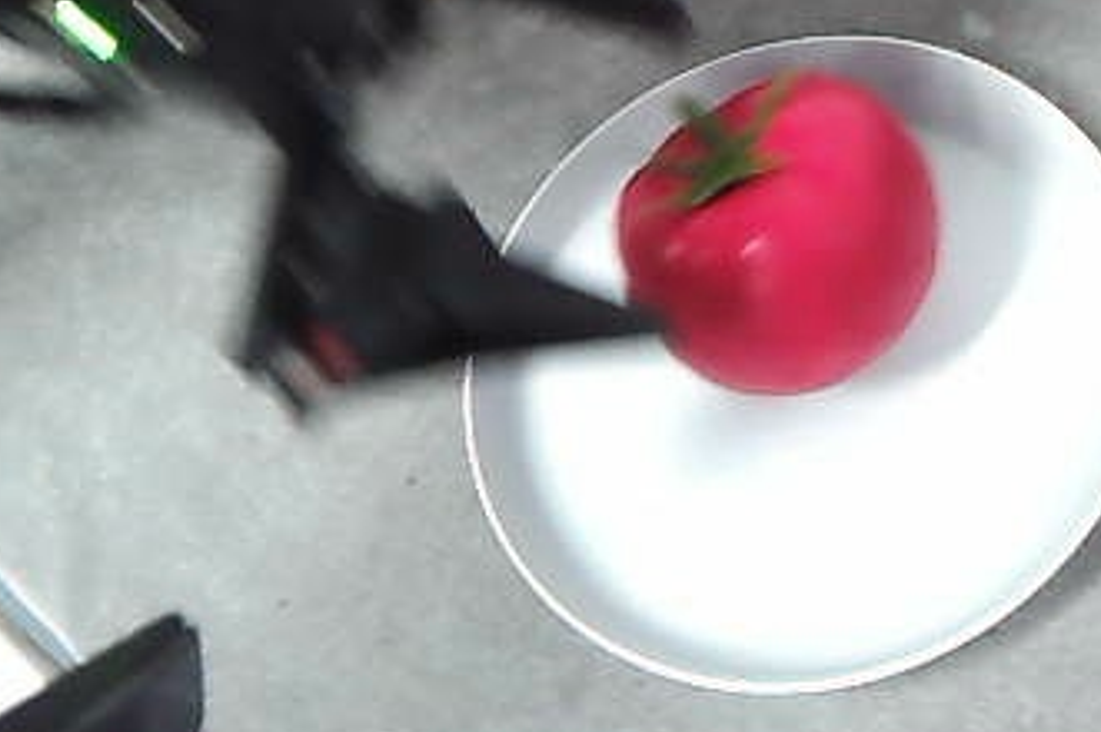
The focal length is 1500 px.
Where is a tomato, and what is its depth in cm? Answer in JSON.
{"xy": [783, 234], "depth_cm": 33.7}
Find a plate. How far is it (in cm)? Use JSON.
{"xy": [906, 504], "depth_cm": 37.6}
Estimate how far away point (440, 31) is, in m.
0.504
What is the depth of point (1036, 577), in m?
0.347
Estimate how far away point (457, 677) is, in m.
0.401
